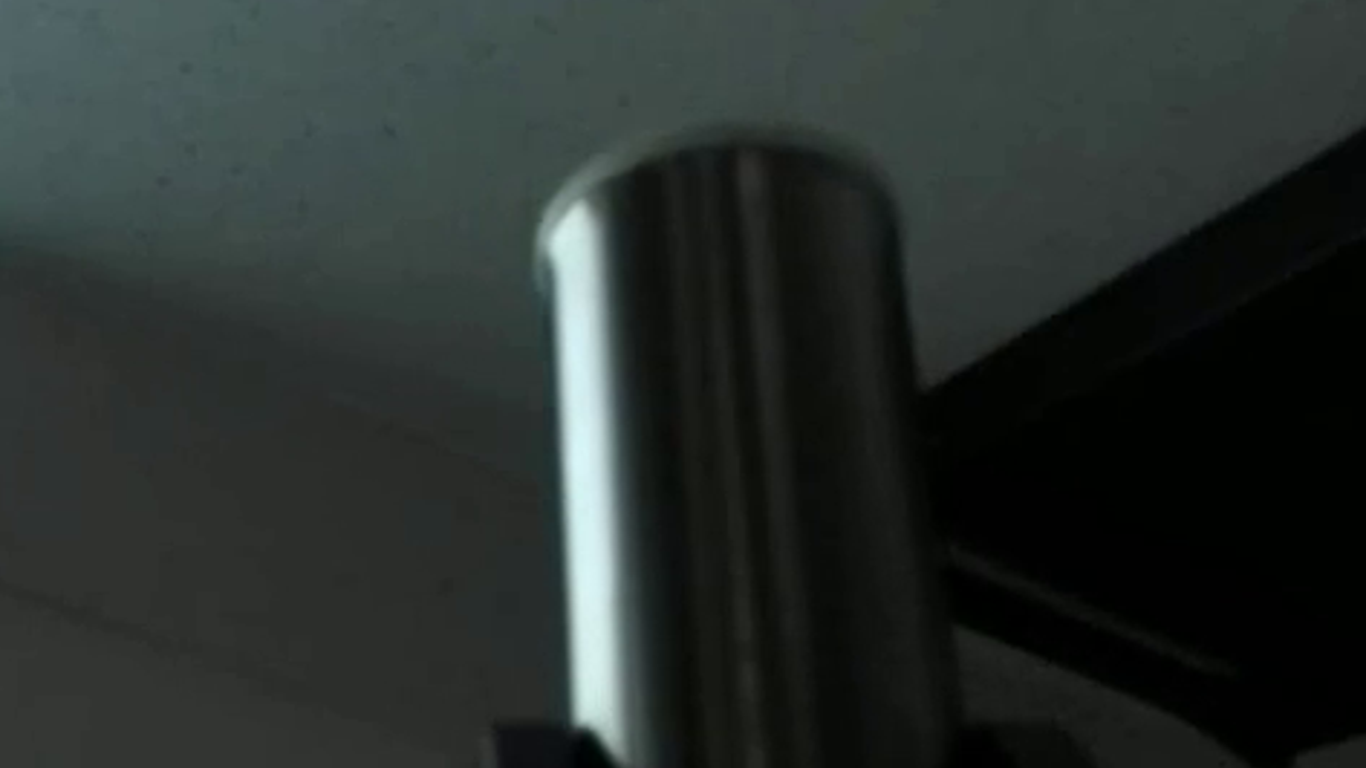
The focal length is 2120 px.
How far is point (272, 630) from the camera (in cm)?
68.0
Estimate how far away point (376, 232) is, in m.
0.616
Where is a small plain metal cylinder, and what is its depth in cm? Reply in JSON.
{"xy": [749, 532], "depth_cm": 16.5}
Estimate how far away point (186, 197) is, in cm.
62.0
